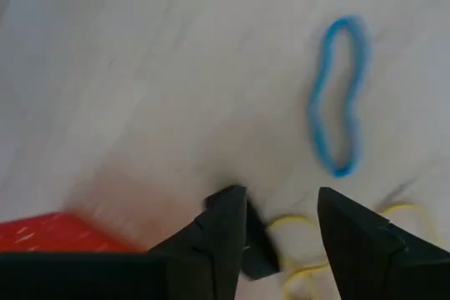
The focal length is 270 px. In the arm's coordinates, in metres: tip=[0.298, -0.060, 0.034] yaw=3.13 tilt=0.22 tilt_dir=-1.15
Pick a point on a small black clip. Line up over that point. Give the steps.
Small black clip: at (256, 248)
Spot straight below the gripper: (282, 175)
Error right in the image ≈ -0.015 m
Error up in the image ≈ -0.041 m
Image right, in the arm's axes = (cos(yaw), sin(yaw)) = (cos(3.13), sin(3.13)) = (-1.000, 0.012)
Image up, in the arm's axes = (-sin(yaw), cos(yaw)) = (-0.012, -1.000)
Move = error right * image right + error up * image up = -0.015 * (-1.000, 0.012) + (-0.041) * (-0.012, -1.000) = (0.015, 0.041) m
New position = tip + move = (0.298, -0.060) + (0.015, 0.041) = (0.313, -0.019) m
Distance to move = sqrt(0.015^2 + 0.041^2) = 0.044 m
Lined up before the move (within 0.02 m)? 0.044 >= 0.02, so no
